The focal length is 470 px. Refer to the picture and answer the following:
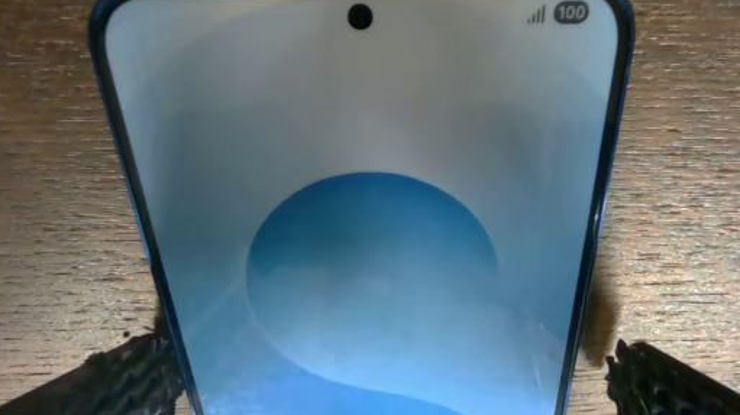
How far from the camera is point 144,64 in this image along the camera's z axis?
0.067 metres

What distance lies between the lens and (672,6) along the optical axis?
70 millimetres

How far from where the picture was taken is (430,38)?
2.51 inches

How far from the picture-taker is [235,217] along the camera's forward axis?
7.7 centimetres

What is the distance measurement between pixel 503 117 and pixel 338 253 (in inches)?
1.35

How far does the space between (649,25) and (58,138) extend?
10.0cm

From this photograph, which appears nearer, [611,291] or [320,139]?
[320,139]

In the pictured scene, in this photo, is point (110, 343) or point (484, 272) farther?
point (110, 343)

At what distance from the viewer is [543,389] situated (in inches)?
3.63

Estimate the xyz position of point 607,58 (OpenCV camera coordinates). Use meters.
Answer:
(0.034, -0.021, 0.064)

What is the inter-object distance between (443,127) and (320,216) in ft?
0.079

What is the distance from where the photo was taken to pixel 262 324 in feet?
0.283

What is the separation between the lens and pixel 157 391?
0.087 meters

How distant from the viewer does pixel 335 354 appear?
0.089 m

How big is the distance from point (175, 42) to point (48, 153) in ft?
0.122

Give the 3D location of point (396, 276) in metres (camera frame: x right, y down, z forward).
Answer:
(0.005, 0.012, 0.081)

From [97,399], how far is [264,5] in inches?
2.38

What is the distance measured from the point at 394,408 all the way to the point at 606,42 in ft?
0.250

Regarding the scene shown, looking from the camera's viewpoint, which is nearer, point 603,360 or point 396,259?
point 396,259

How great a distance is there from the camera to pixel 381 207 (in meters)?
0.075

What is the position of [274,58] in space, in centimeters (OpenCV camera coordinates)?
(-1.3, -2.1, 6.6)
